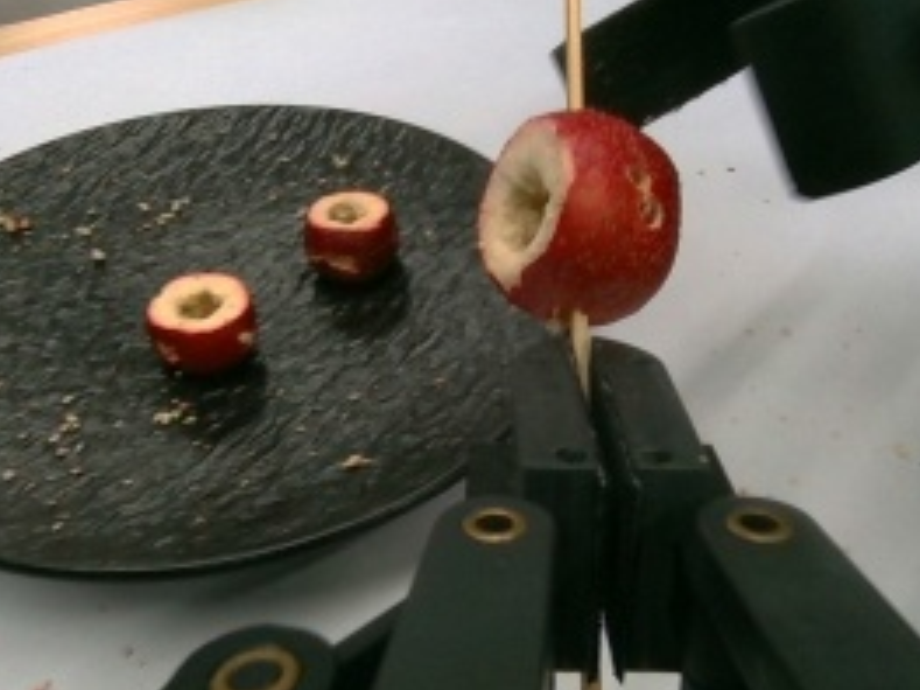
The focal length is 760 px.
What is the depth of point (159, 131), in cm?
28.5
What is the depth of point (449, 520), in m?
0.072
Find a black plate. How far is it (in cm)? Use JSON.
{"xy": [5, 425], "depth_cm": 18.9}
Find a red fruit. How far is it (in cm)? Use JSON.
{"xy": [578, 215], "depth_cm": 8.8}
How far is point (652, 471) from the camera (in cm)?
7.6
